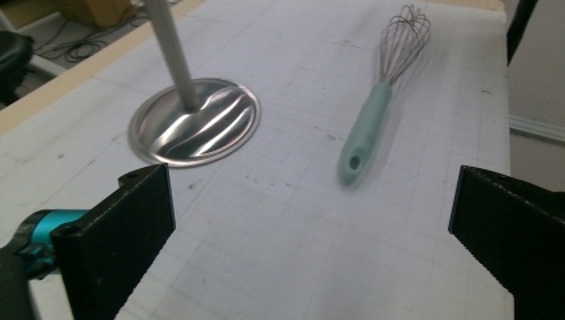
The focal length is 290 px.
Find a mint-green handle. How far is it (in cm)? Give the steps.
Position in the image: (356, 152)
Endpoints: (352, 128), (376, 137)
Apparent size = sqrt((376 - 352)**2 + (137 - 128)**2) = 26 px
Real size ~ 2.4 cm
Distance from the camera = focal length * real size / apparent size = 290 * 2.4 / 26 = 26.8 cm
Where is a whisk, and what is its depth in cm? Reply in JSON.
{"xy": [405, 36], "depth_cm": 42.7}
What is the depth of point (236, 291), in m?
0.207
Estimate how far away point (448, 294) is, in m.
0.199
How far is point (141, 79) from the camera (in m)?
0.387
